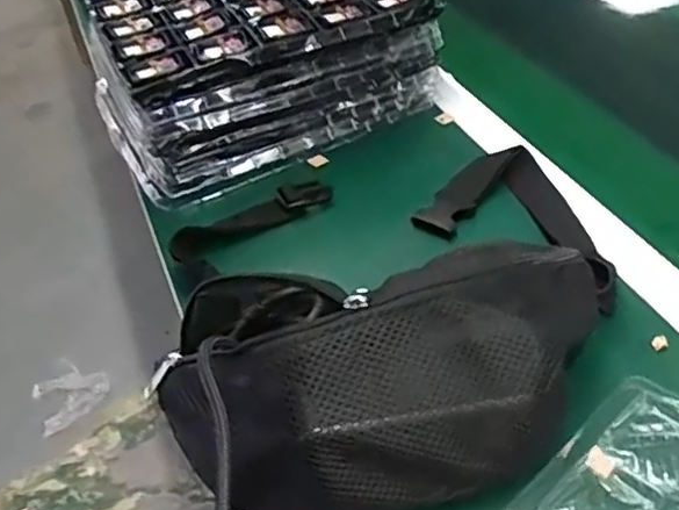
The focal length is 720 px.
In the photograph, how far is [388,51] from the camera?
638 millimetres

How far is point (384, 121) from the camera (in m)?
0.692

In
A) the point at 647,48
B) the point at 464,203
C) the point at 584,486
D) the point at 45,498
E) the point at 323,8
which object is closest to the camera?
the point at 584,486

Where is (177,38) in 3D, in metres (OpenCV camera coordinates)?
(-0.141, -0.189, 0.635)

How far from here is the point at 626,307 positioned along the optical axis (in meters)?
0.479

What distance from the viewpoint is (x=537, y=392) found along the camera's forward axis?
15.16 inches

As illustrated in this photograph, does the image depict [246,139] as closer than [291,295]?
No

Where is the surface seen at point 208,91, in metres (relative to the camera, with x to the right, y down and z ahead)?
(-0.105, -0.133, 0.587)

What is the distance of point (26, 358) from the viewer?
138.6 cm

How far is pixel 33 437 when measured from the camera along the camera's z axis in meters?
1.355

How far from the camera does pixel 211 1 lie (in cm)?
67.2

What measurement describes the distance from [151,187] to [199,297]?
0.831 ft

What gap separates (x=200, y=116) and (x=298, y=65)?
0.093 metres

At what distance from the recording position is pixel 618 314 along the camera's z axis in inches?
18.79

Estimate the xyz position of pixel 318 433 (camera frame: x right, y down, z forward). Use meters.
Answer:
(-0.010, 0.089, 0.366)

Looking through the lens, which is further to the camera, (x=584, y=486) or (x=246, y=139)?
(x=246, y=139)

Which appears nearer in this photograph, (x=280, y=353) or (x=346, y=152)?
(x=280, y=353)

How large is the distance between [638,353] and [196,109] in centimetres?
39.0

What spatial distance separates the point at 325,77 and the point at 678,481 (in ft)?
1.386

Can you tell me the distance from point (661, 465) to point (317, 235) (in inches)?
13.37

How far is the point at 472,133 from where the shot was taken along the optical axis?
73.4 cm

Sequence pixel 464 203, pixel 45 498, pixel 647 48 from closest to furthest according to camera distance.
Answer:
pixel 464 203, pixel 45 498, pixel 647 48

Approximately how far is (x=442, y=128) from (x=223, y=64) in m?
0.220
